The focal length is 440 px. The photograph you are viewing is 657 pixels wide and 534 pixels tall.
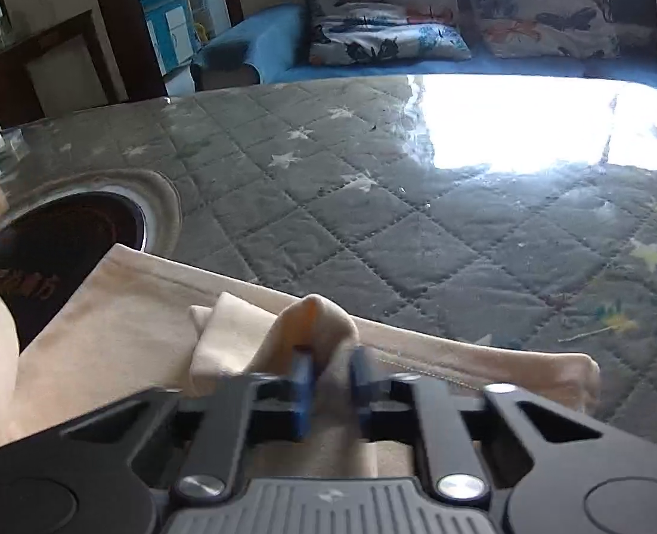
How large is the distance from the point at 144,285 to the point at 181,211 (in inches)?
3.32

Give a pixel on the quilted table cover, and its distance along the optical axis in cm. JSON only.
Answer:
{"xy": [449, 219], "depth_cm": 26.8}

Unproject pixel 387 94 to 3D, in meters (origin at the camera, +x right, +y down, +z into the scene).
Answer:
(0.061, -0.176, 0.431)

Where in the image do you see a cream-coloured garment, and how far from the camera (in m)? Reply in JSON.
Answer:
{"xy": [121, 332], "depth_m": 0.231}

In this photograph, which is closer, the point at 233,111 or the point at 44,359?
the point at 44,359

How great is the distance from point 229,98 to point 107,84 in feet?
7.646

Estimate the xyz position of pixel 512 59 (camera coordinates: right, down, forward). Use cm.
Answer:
(67.7, -75.8, 141.2)

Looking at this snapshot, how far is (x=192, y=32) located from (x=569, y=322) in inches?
151.29

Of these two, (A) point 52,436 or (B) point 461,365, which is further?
(B) point 461,365

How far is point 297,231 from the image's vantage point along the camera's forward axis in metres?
0.281

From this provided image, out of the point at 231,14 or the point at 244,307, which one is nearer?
the point at 244,307

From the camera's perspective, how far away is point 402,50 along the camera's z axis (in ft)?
4.733

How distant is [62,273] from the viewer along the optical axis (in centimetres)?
29.4

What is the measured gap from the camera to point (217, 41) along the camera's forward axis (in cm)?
129.8

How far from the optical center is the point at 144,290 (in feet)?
0.837

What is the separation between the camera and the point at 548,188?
0.909 feet

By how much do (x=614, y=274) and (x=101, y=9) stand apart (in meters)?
2.740

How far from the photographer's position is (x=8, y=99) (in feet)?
7.495

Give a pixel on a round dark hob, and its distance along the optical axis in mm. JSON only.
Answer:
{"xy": [50, 248], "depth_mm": 323}

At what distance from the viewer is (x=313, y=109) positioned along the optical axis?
42.7cm
